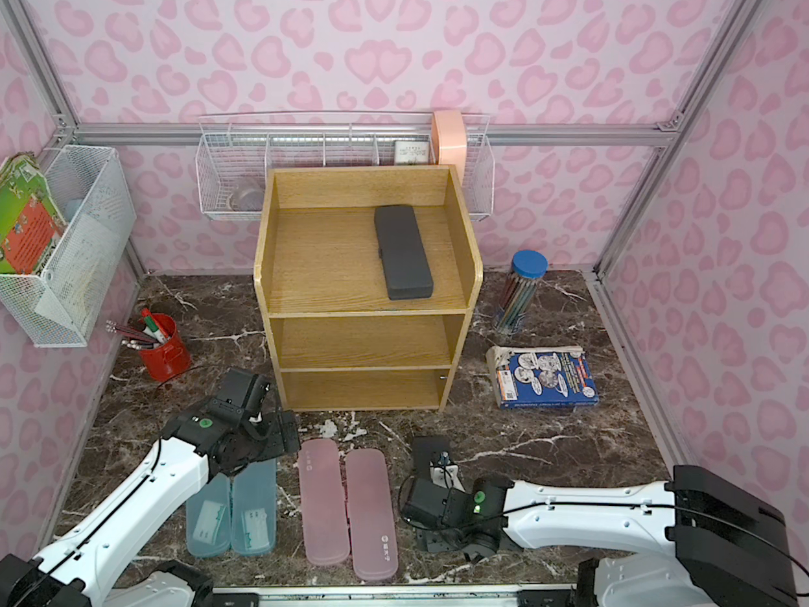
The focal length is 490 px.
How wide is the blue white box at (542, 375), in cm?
14.0
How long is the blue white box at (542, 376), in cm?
21.6
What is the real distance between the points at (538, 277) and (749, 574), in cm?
63.0
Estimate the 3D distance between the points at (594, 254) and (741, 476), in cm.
59.7
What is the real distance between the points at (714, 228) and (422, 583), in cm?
83.6
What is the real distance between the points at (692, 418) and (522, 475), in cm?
38.8
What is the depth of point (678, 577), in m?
0.505
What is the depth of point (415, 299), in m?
0.746
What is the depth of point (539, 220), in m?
1.166
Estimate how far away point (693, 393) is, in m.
0.978
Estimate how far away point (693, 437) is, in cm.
97.2
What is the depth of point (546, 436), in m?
0.949
